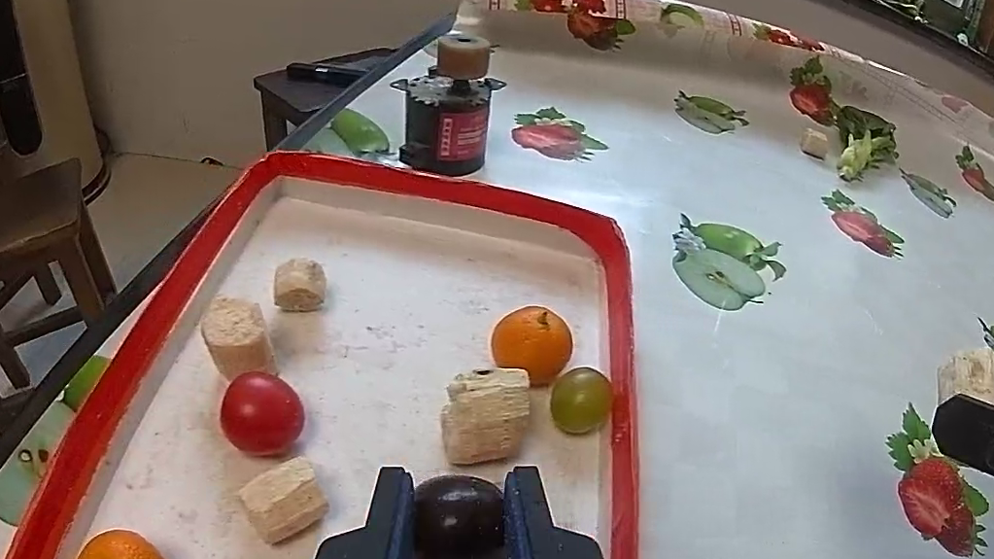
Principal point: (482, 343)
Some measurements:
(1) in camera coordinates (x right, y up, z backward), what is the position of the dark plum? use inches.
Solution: (0.0, -1.6, -4.7)
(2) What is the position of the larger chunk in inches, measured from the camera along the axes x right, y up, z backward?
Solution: (0.4, -1.2, -8.5)
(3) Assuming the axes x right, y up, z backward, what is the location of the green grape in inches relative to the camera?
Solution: (2.0, -1.1, -9.4)
